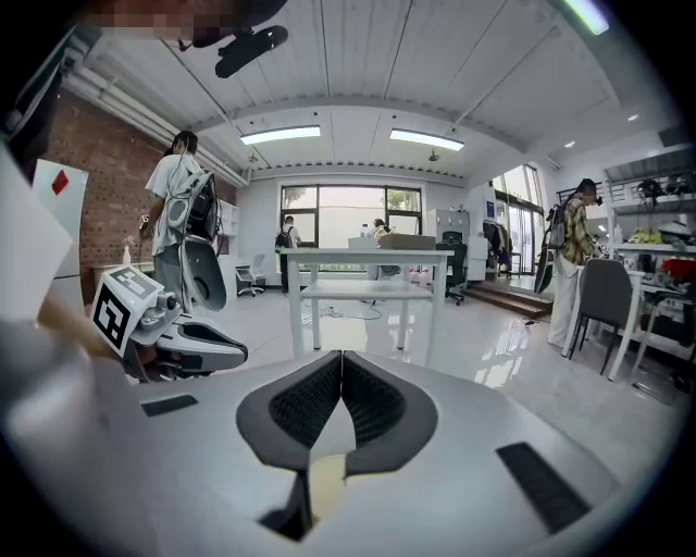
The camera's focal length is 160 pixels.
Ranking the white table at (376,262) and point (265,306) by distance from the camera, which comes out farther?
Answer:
Point (265,306)
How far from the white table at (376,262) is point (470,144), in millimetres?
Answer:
3588 millimetres
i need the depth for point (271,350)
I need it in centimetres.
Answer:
120.9 centimetres
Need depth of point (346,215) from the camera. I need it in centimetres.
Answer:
397.2 centimetres
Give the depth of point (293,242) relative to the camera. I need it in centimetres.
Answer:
309.0 centimetres
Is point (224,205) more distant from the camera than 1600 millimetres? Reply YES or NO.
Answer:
YES
